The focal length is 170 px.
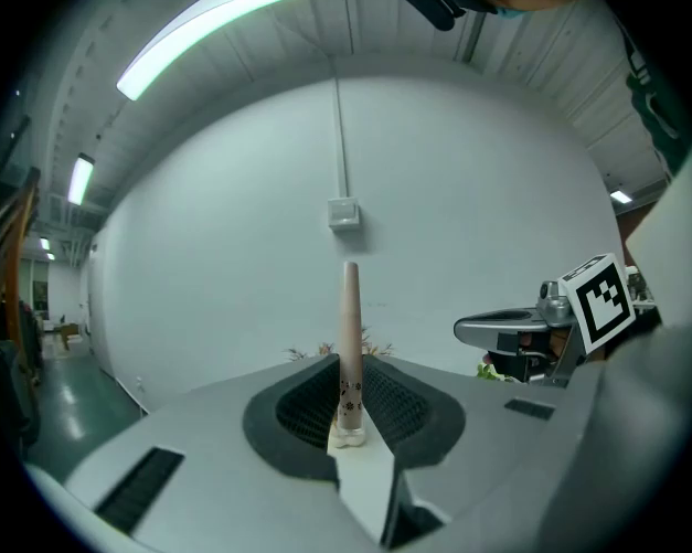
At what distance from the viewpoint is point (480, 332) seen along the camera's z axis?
0.146 meters

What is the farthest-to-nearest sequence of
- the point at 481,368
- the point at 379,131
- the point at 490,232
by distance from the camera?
1. the point at 379,131
2. the point at 490,232
3. the point at 481,368

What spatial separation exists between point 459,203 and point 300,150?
58.8 centimetres

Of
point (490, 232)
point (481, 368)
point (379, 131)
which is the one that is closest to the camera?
point (481, 368)

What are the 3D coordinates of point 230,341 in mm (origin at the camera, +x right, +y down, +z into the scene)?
(-427, 241, 524)

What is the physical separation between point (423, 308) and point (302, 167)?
0.610 m

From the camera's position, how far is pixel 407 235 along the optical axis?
0.460m

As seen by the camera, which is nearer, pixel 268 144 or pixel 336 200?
pixel 336 200

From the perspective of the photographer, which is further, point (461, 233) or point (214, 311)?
point (214, 311)

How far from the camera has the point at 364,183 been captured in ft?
1.593

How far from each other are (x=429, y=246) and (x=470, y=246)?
5.31 inches

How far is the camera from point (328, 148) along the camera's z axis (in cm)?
51.0

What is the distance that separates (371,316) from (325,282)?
0.543 feet

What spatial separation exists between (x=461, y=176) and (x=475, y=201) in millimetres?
100

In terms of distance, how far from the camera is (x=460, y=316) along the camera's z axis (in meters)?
0.424

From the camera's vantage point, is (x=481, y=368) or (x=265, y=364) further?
(x=265, y=364)

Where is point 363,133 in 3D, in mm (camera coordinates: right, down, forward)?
(64, -529, 498)

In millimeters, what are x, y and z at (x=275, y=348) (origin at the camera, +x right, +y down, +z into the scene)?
(-229, 233, 495)

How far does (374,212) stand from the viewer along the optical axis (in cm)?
47.6

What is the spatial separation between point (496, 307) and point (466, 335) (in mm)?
404

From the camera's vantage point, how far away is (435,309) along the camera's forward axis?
1.432ft

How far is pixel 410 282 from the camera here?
0.452 metres

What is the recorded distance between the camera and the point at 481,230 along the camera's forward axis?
0.427 meters
